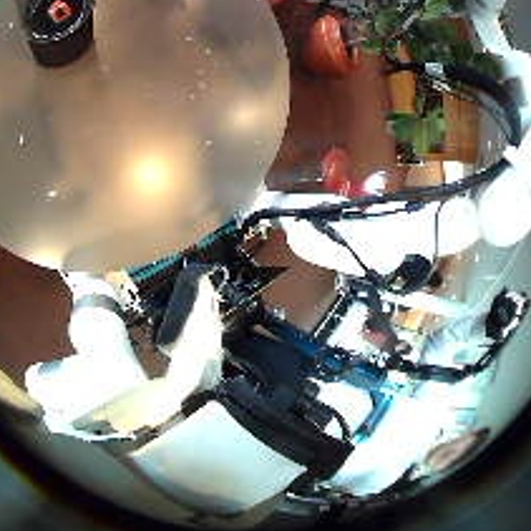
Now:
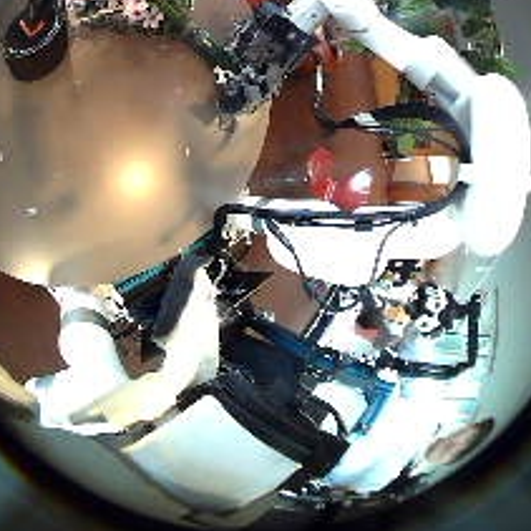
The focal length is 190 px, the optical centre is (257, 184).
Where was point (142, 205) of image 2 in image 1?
[162, 192]
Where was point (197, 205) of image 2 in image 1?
[217, 194]
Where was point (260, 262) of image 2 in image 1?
[275, 257]
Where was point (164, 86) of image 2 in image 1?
[188, 77]
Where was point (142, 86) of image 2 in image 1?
[166, 76]
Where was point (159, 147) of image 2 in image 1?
[181, 135]
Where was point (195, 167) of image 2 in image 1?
[215, 157]
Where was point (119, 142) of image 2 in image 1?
[142, 129]
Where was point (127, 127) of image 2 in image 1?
[150, 114]
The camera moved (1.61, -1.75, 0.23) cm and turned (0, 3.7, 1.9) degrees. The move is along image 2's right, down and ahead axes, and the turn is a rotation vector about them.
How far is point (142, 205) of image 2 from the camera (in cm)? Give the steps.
Match in image 1: (162, 192)
Lens distortion: too large to triangulate
Depth by eye: about 32.2 cm
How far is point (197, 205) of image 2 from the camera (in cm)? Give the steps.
Match in image 1: (217, 194)
Lens distortion: small
Corrected for the turn = (217, 194) rotated by (0, -3.7, -1.9) degrees = (204, 196)
Shift in y = 196 - 205 = -9 px, too small to triangulate
Depth by eye: about 40.7 cm
